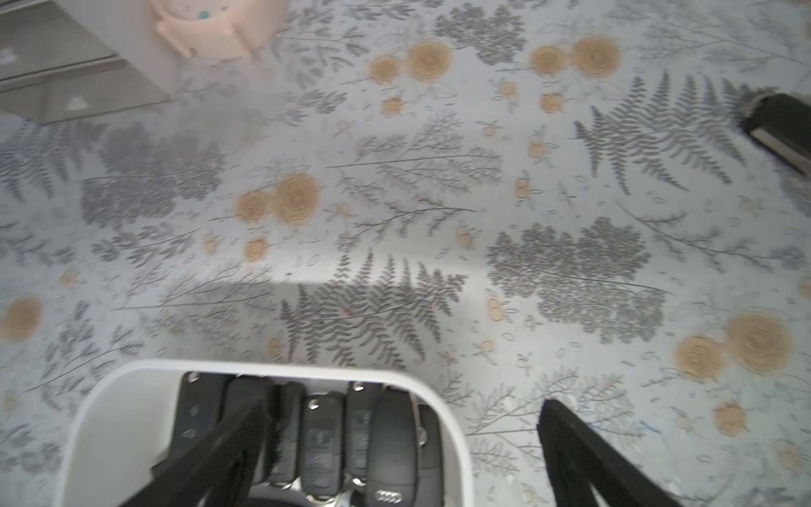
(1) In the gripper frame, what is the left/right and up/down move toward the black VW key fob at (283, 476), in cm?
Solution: left by 8.6 cm; down by 13.7 cm
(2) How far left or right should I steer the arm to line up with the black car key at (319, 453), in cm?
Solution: left by 5.9 cm
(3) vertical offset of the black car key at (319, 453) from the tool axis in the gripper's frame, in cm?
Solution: down by 12.0 cm
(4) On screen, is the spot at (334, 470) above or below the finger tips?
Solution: below
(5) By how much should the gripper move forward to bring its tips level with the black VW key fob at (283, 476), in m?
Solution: 0.053 m
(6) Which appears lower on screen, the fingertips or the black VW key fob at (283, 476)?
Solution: the black VW key fob at (283, 476)
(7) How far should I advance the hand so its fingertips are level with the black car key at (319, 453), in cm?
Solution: 5.9 cm
